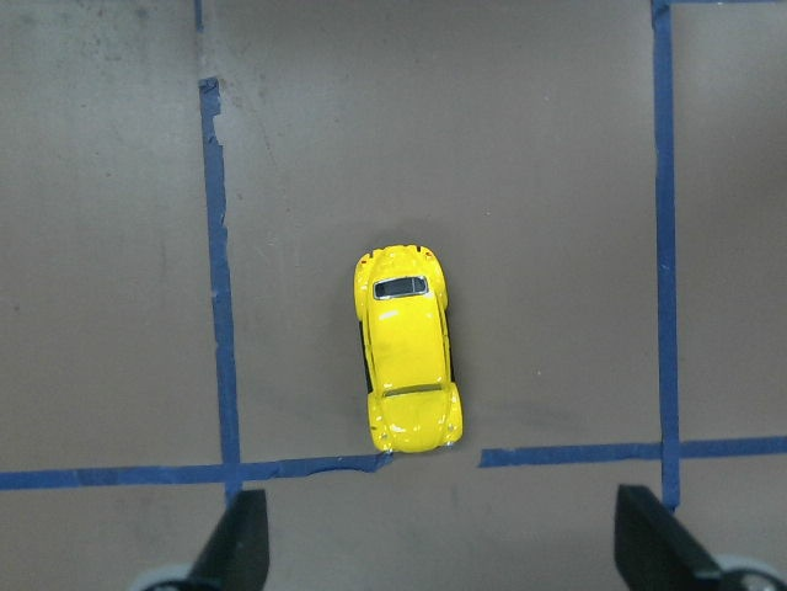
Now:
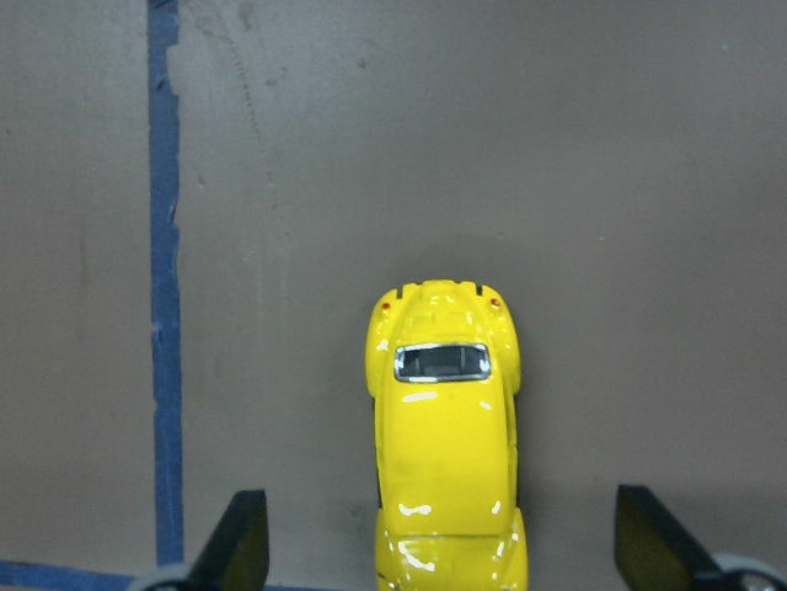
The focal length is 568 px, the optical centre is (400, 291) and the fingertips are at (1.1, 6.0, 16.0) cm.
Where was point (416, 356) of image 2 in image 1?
[385, 286]
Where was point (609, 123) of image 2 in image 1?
[485, 146]
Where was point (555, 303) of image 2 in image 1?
[464, 254]
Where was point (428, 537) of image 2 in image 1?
[401, 393]
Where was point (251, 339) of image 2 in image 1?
[278, 295]
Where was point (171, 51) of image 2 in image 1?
[216, 118]
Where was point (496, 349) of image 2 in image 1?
[430, 278]
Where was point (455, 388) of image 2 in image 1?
[409, 300]
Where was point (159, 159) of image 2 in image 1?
[212, 185]
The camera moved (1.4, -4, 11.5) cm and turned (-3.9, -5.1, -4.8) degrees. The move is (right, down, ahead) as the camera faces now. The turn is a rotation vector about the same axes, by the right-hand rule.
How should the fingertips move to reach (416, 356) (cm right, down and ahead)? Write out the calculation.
In image 1: (385, 286)
Lens distortion: small
Corrected for the turn = (385, 286) rotated by (3.9, 5.1, 4.8) degrees = (438, 248)
Parallax in y = 248 - 356 = -108 px
Pixels from centre = 248 - 291 = -43 px
Depth = (focal length * move down - pixels from centre * move ahead) / parallax = (568 * (-4) - (-43) * 11.5) / (-108) = (-2272 - (-494.5)) / (-108) = -1777.5 / (-108) = 16.5 cm
Right of the camera = (x - centre x) * depth / focal length = (416 - 400) * 16.5 / 568 = 0.5 cm
Down from the camera = (y - centre y) * depth / focal length = (356 - 291) * 16.5 / 568 = 1.9 cm
Offset = (right, down, depth) - fingertips = (0.5, 1.9, 16.5) - (1.1, 6.0, 16.0) = (-0.6, -4.1, 0.5) cm
Would closing now pinch that exact spot? no
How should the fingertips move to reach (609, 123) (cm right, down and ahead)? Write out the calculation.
In image 1: (485, 146)
Lens distortion: small
Corrected for the turn = (485, 146) rotated by (3.9, 5.1, 4.8) degrees = (554, 111)
Parallax in x = 554 - 609 = -55 px
Pixels from centre = 554 - 400 = 154 px
Depth = (focal length * move right - pixels from centre * move ahead) / parallax = (568 * 1.4 - 154 * 11.5) / (-55) = (795.2 - 1771) / (-55) = -975.8 / (-55) = 17.7 cm
Right of the camera = (x - centre x) * depth / focal length = (609 - 400) * 17.7 / 568 = 6.5 cm
Down from the camera = (y - centre y) * depth / focal length = (123 - 291) * 17.7 / 568 = -5.2 cm
Offset = (right, down, depth) - fingertips = (6.5, -5.2, 17.7) - (1.1, 6.0, 16.0) = (5.4, -11.2, 1.7) cm
Would closing now pinch that exact spot? no
